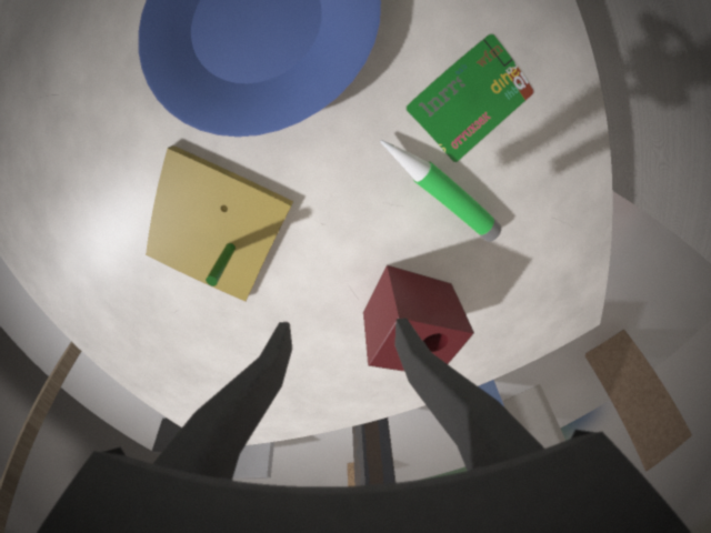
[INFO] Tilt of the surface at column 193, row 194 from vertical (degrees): 90
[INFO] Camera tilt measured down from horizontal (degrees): 56
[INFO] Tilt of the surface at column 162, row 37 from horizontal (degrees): 25
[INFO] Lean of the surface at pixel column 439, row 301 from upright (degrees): 0
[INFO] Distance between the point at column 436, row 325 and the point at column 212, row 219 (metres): 0.178
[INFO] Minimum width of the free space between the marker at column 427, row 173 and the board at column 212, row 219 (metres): 0.074
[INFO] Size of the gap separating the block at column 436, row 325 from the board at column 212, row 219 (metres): 0.089
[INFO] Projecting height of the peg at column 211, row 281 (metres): 0.043
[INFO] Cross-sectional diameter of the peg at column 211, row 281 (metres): 0.009
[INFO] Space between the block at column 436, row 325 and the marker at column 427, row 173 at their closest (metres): 0.052
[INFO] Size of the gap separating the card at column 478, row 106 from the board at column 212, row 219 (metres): 0.100
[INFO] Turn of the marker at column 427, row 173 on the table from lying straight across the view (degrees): 36
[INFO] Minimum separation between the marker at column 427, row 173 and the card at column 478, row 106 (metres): 0.012
